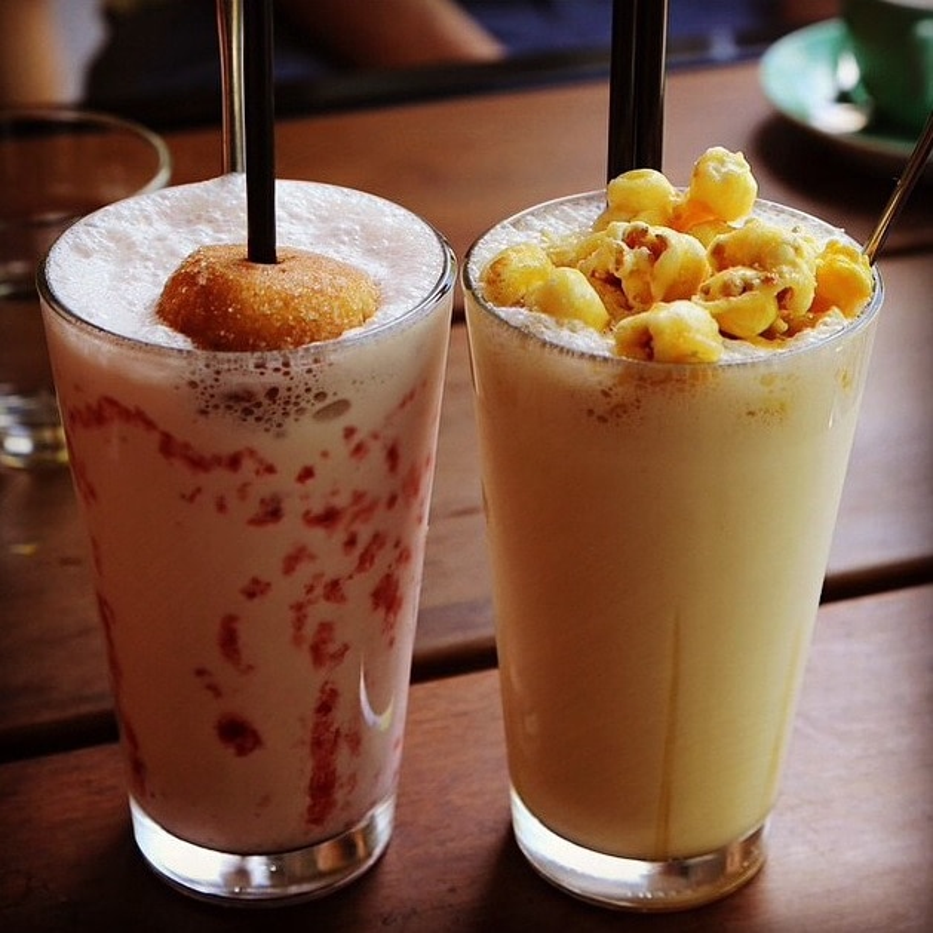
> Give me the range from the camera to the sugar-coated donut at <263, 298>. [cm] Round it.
49cm
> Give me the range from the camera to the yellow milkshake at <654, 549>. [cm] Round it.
50cm
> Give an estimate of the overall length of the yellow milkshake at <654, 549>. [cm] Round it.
15cm
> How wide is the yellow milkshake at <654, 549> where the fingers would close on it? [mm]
73mm
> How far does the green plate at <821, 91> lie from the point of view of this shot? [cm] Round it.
95cm
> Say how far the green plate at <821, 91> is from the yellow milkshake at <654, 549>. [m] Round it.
0.49m
